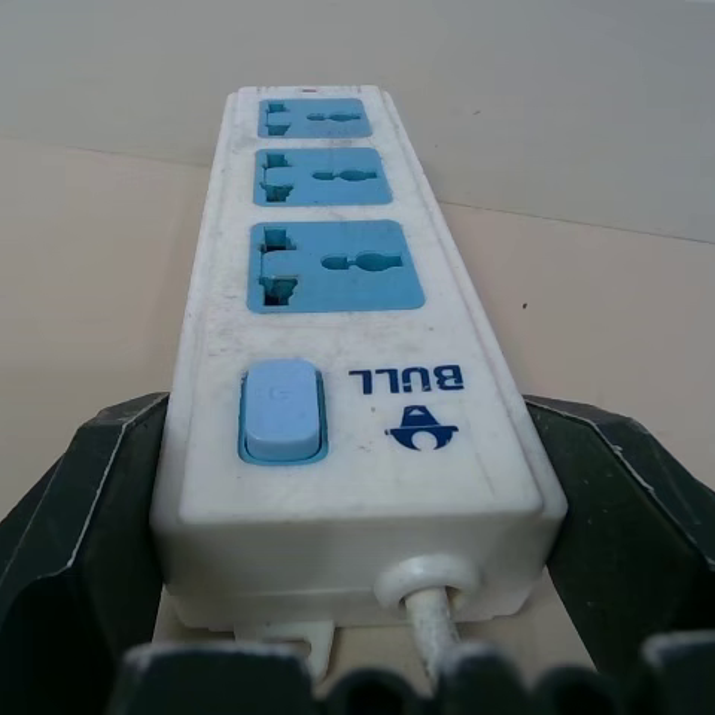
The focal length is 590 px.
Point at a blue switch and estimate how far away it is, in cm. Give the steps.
Location: (282, 416)
Opposite edges: (242, 411), (322, 411)
Apparent span = 322 - 242 = 80 px
True span ≈ 1.1 cm
Distance from the camera = focal length · true span / apparent span = 590 · 1.1 / 80 = 8.1 cm
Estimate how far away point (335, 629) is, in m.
0.096
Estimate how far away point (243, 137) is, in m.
0.158
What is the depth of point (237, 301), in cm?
10.6
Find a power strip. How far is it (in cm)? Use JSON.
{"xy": [355, 465], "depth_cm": 7.9}
